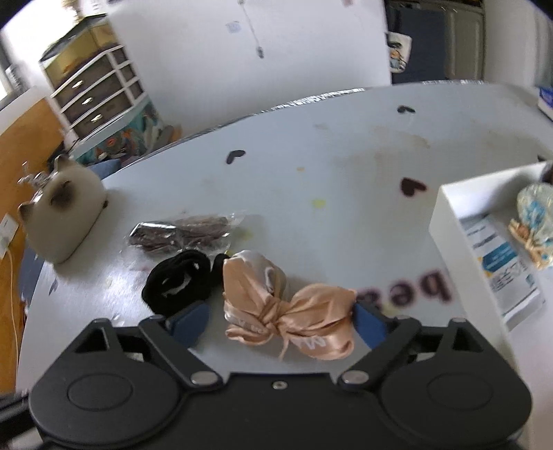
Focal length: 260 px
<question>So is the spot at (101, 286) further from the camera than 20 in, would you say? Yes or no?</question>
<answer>no</answer>
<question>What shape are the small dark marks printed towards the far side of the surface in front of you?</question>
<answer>They are heart-shaped.</answer>
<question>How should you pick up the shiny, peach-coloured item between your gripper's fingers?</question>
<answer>Close the fingers gently around its middle, as it looks like soft fabric that could be crushed or creased.</answer>
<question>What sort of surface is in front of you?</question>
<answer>A pale tabletop with dark printed markings.</answer>
